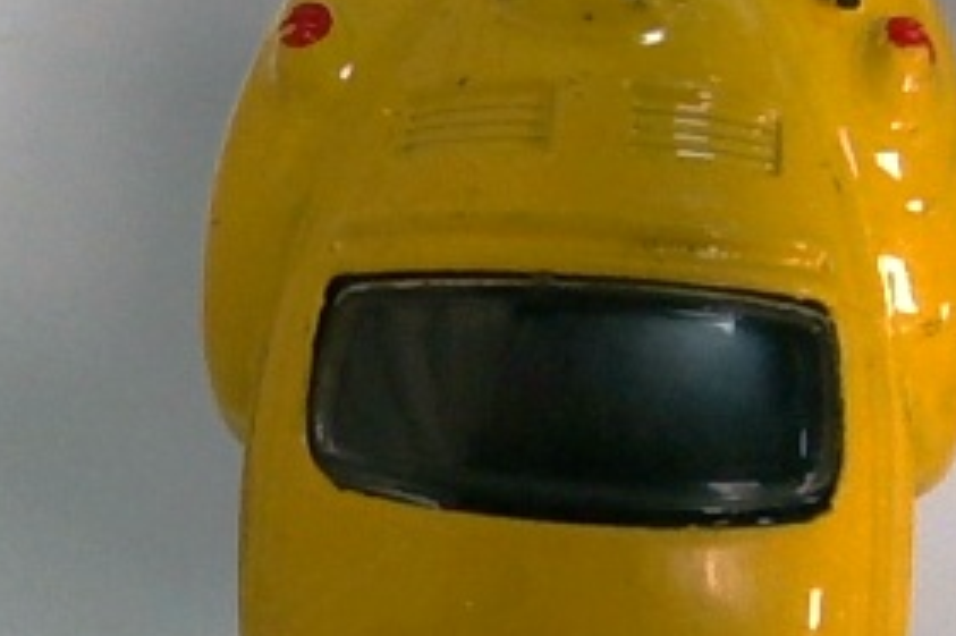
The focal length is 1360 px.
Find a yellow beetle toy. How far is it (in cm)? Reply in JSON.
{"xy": [573, 600], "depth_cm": 6.8}
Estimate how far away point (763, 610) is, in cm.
6.8
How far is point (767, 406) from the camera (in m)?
0.07
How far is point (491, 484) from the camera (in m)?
0.07
